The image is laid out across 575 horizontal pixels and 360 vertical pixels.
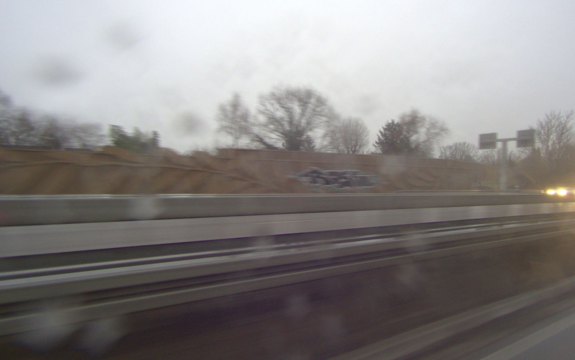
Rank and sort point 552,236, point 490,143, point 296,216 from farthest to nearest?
point 490,143, point 552,236, point 296,216

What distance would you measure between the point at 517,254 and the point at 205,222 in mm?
6291

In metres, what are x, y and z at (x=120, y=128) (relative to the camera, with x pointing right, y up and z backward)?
(-27.34, 8.11, -51.99)

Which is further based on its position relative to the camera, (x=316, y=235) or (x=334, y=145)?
(x=334, y=145)

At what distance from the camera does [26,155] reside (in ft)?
65.8

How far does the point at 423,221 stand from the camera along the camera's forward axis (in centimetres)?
529

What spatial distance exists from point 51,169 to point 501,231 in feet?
79.8

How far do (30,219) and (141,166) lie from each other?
71.7 ft

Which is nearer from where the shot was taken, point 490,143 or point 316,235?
point 316,235

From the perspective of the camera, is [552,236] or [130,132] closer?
[552,236]

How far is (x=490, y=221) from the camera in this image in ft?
19.2

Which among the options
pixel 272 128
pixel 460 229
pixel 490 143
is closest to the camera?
pixel 460 229

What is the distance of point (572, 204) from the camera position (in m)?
7.82

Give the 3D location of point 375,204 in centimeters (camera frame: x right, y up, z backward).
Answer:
(112, -29, -396)

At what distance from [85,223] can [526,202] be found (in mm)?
7543

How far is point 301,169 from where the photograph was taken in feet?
87.7

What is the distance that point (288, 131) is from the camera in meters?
45.0

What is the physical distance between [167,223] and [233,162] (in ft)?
72.5

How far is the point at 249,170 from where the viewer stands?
2507 cm

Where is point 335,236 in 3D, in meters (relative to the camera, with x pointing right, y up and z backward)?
(0.60, -0.67, -3.86)

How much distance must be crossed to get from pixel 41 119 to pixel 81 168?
36.4 metres

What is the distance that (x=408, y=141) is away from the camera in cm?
4975

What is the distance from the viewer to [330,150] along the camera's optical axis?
138 feet
